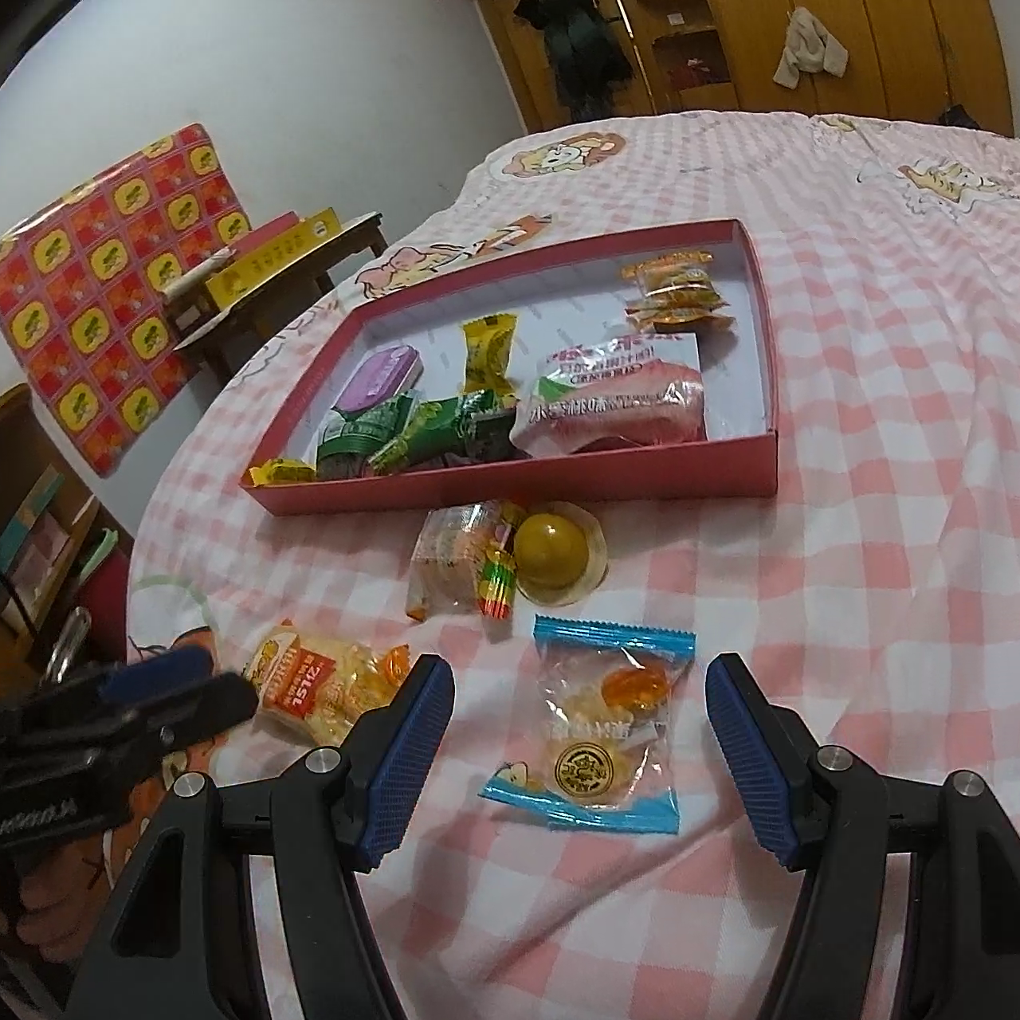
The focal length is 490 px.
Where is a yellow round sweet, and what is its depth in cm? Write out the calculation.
Position in the image: (551, 551)
Opposite edges: (514, 551), (589, 551)
Size in the image = 589 - 514 = 75 px
Physical size ≈ 2.6 cm
Distance = focal length × physical size / size in the image = 490 × 2.6 / 75 = 17.0 cm
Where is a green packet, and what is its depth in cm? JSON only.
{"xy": [437, 429], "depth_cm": 18.2}
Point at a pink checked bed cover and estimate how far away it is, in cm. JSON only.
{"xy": [963, 580], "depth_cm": 11.0}
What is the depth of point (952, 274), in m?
0.21
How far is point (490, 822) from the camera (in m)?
0.12
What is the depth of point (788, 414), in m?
0.18
